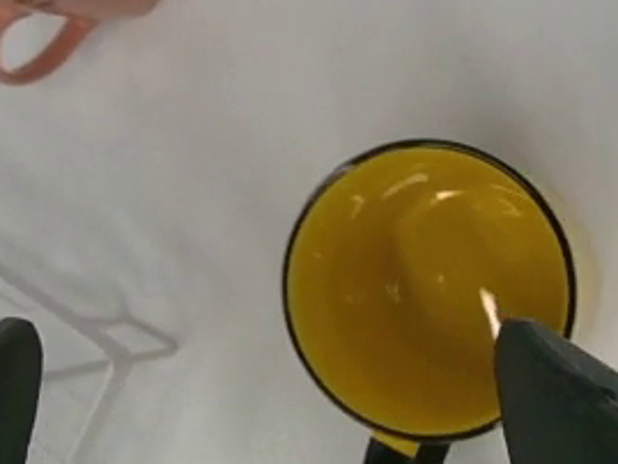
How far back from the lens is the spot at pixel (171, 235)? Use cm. 39.4 cm
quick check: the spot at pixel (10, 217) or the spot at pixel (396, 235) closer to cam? The spot at pixel (396, 235)
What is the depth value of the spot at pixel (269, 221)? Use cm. 37.6 cm
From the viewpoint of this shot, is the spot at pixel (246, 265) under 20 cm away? Nope
